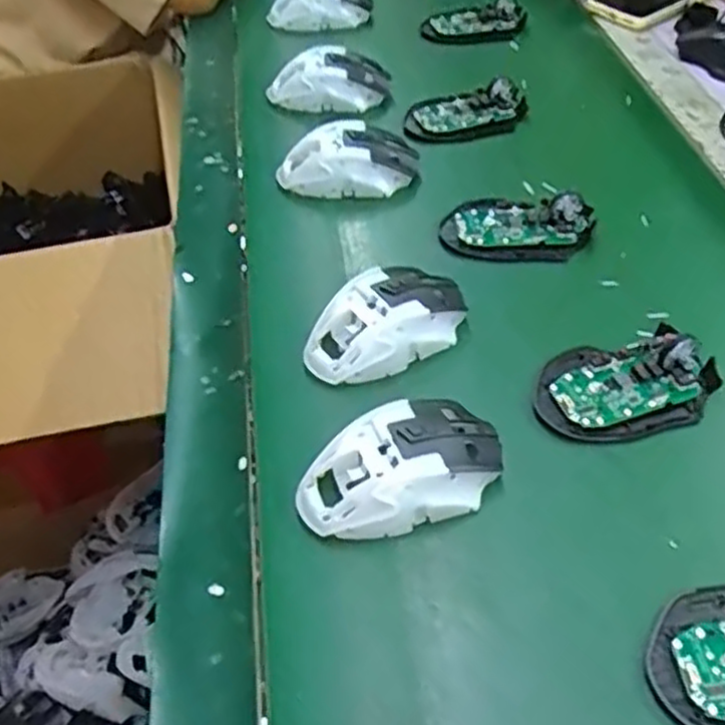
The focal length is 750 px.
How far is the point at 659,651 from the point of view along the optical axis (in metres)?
0.352

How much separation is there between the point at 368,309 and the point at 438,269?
0.294 ft

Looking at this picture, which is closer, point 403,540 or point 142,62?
point 403,540

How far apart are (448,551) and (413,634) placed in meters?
0.051

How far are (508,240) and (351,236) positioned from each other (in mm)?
121

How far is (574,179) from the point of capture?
2.046ft

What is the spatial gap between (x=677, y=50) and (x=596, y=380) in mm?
501

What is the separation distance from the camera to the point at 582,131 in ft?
2.231

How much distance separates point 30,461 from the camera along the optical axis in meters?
1.288

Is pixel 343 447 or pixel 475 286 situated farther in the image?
pixel 475 286

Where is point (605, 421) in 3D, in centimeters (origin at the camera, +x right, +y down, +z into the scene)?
(14.5, 3.5, 44.4)

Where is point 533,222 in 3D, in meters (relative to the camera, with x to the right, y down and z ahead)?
(0.131, -0.107, 0.571)

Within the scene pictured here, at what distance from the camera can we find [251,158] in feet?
2.152

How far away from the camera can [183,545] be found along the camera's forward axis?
40.0cm

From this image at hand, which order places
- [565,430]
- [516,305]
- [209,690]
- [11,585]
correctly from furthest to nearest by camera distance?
[11,585] > [516,305] > [565,430] > [209,690]

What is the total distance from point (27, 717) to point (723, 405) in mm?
652

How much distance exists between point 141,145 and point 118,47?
12.6cm

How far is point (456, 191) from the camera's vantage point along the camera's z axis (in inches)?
24.17

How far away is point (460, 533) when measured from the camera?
1.342 ft

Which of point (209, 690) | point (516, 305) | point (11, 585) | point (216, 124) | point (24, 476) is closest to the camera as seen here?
point (209, 690)

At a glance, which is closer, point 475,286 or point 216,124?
point 475,286

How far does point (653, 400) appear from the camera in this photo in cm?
45.3

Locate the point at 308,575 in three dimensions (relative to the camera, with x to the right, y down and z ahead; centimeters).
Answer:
(-2.8, 11.2, 39.6)
